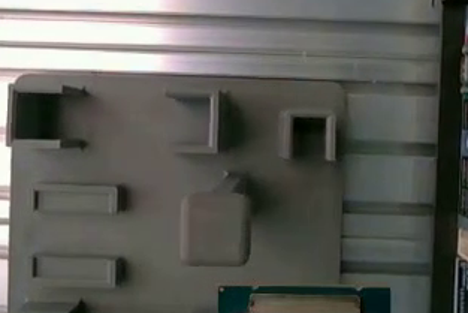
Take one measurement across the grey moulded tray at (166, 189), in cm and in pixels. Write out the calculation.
Actual span ≈ 21.6 cm
Edges: (11, 232), (340, 232)
Span in pixels = 340 - 11 = 329 px
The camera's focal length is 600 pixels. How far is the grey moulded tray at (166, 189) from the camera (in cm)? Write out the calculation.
Distance from the camera = focal length * actual span / span in pixels = 600 * 21.6 / 329 = 39.4 cm
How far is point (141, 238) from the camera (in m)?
0.389
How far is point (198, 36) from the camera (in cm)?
39.6
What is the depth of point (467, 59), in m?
0.362
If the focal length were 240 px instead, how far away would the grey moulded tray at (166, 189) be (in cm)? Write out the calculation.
Distance from the camera = focal length * actual span / span in pixels = 240 * 21.6 / 329 = 15.8 cm
